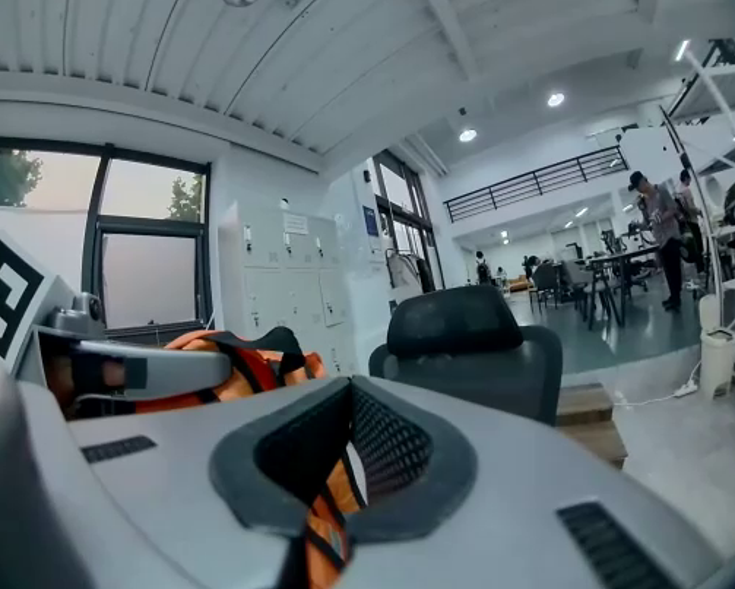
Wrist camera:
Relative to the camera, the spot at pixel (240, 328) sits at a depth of 121.0 centimeters.
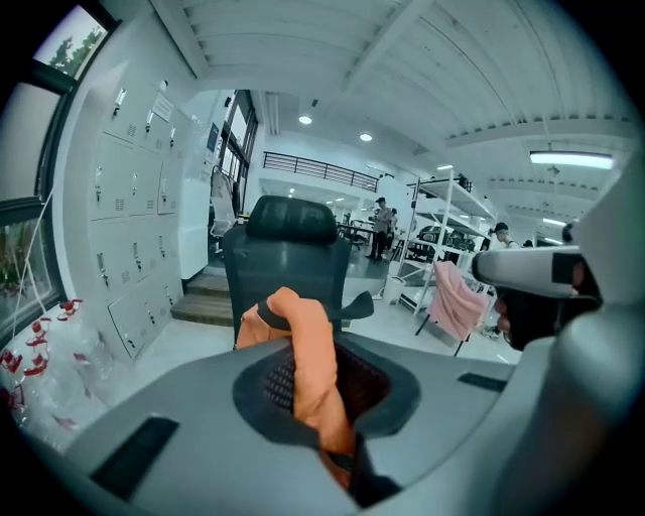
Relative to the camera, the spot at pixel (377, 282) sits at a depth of 229.9 centimeters.
